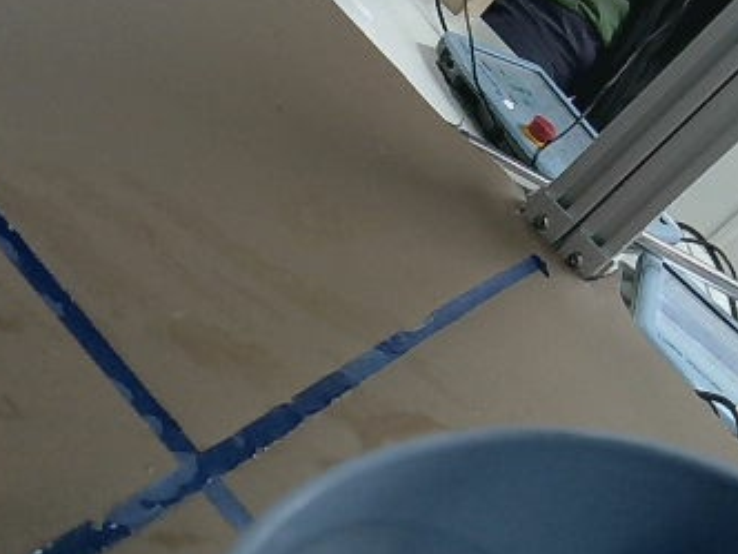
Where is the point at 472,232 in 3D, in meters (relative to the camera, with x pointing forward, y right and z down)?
(0.596, 0.060, -0.026)

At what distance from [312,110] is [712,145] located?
23.5cm

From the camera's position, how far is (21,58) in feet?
1.382

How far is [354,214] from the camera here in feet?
1.688

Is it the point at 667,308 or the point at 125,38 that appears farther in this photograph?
the point at 667,308

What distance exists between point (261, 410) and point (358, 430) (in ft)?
0.150

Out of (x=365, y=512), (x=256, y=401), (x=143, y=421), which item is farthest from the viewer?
(x=256, y=401)

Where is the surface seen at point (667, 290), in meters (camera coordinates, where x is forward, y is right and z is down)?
(1.009, 0.298, 0.013)

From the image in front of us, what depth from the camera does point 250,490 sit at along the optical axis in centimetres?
33.5

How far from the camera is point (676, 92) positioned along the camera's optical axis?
597 mm

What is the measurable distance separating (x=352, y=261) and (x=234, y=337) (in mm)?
110

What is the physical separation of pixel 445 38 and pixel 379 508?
1.017 meters

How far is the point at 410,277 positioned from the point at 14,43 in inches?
8.09

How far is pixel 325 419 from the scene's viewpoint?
15.19 inches

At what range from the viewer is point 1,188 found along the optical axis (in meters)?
0.360

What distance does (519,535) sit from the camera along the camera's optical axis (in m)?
0.141

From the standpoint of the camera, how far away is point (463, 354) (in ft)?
1.603

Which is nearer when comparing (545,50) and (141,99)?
(141,99)

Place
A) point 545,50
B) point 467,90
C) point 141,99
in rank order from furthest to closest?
point 545,50 > point 467,90 > point 141,99

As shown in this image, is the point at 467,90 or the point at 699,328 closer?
the point at 699,328

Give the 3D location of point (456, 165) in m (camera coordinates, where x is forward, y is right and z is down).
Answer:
(0.649, 0.056, -0.070)

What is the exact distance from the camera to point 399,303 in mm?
483

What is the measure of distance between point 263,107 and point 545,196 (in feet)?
0.677
